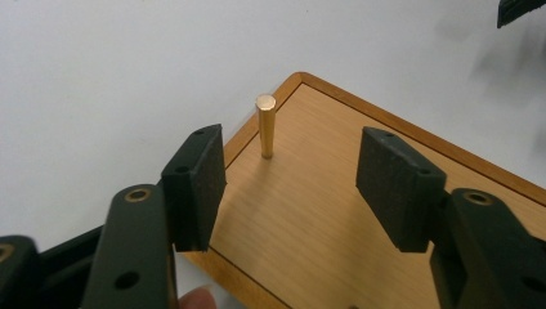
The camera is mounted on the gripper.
> Could you estimate how far the surface at (x=414, y=263) is from the camera in centimetres? Use a full sentence.
Along the camera's viewing axis, the surface at (x=414, y=263) is 12.0 centimetres out.
> Could you estimate how far the short brass peg located at (x=265, y=126) is from the camera in centimetres? Use a full sentence.
Along the camera's viewing axis, the short brass peg located at (x=265, y=126) is 11.4 centimetres out.
> Could you estimate how far the board located at (x=335, y=213) is from the camera in centimetres? Use a full sentence.
Along the camera's viewing axis, the board located at (x=335, y=213) is 14.2 centimetres out.
> Could you estimate how far the surface at (x=244, y=277) is from the camera in centimetres? Use a full sentence.
Along the camera's viewing axis, the surface at (x=244, y=277) is 12.4 centimetres out.
> Could you estimate how far the surface at (x=459, y=177) is from the camera in centimetres? Use a full sentence.
Along the camera's viewing axis, the surface at (x=459, y=177) is 15.1 centimetres out.
